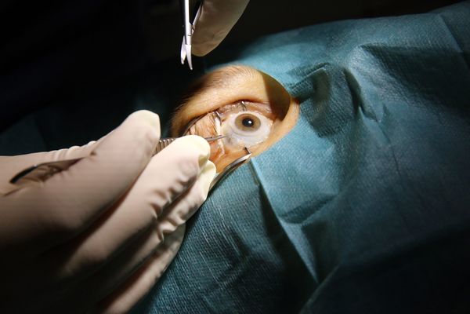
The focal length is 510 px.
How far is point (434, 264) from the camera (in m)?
0.21
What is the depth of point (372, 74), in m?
0.25
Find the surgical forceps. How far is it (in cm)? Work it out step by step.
Location: (63, 165)
Endpoints: (10, 180), (225, 136)
Size in the image = √((225 - 10)² + (180 - 136)²) = 219 px
Physical size ≈ 9.3 cm
Depth = focal length × physical size / size in the image = 510 × 9.3 / 219 = 21.7 cm
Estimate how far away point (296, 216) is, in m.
0.23
